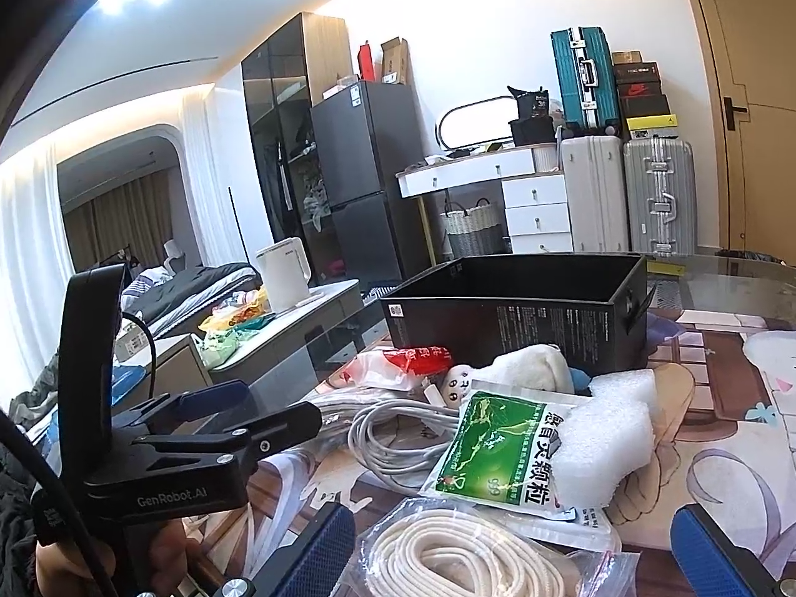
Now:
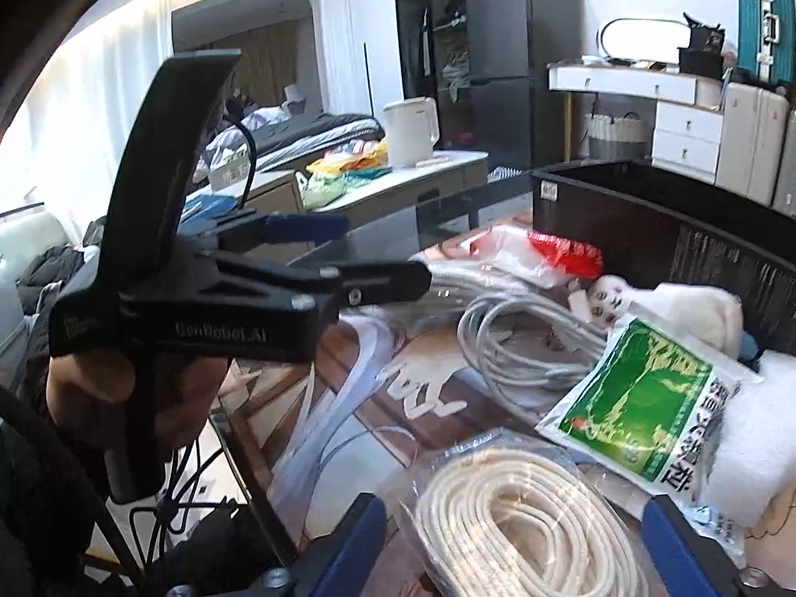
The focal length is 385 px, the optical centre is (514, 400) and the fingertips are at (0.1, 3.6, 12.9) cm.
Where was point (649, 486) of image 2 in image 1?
[517, 507]
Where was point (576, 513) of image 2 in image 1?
[483, 541]
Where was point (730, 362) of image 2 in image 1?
[563, 396]
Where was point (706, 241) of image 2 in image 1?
[519, 310]
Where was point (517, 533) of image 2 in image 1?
[444, 569]
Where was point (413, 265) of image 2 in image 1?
[302, 406]
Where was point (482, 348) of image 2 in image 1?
[371, 453]
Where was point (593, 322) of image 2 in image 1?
[447, 405]
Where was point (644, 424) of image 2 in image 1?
[498, 465]
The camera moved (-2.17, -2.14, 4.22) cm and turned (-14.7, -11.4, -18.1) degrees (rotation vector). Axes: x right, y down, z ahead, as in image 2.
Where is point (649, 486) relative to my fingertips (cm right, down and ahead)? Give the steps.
Match in image 1: (517, 507)
Lens distortion: too large to triangulate
Depth ≈ 12.4 cm
Right of the camera ≈ 4.6 cm
Down from the camera ≈ 2.9 cm
Offset = (right, down, depth) - fingertips = (4.6, 2.9, 12.4) - (0.1, 3.6, 12.9) = (4.5, -0.7, -0.5) cm
If I closed now, would that point be between the fingertips? maybe
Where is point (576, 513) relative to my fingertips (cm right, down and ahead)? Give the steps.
Match in image 1: (483, 541)
Lens distortion: small
With the camera's turn undone = (483, 541) rotated by (14.7, 11.4, 18.1) degrees = (534, 434)
Parallax in y = 434 - 513 = -79 px
Pixels from centre = 434 - 400 = 34 px
Depth = (focal length × move down - pixels from centre × move ahead) / parallax = (385 × (-2.14) - 34 × 4.22) / (-79) = (-823.9 - 143.48) / (-79) = -967.38 / (-79) = 12.2 cm
Right of the camera = (x - centre x) × depth / focal length = (576 - 514) × 12.2 / 385 = 2.0 cm
Down from the camera = (y - centre y) × depth / focal length = (513 - 400) × 12.2 / 385 = 3.6 cm
Offset = (right, down, depth) - fingertips = (2.0, 3.6, 12.2) - (0.1, 3.6, 12.9) = (1.9, 0.0, -0.7) cm
If I closed now, would that point be between the fingertips? yes
